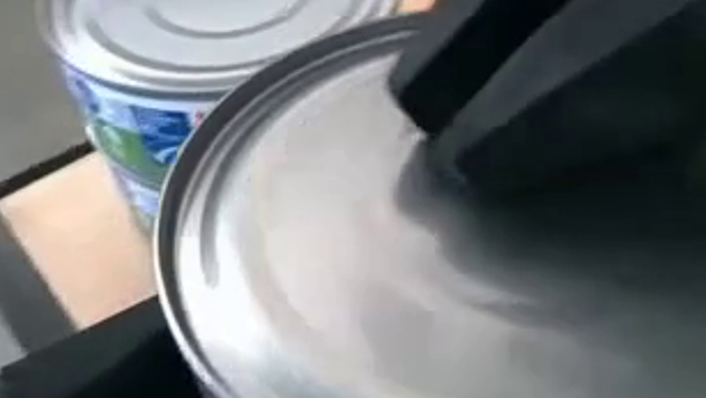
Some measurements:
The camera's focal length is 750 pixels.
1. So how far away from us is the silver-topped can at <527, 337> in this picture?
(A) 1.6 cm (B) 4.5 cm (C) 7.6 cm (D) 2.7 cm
C
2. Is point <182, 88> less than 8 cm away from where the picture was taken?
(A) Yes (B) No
B
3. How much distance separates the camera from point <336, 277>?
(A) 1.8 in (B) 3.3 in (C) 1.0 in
B
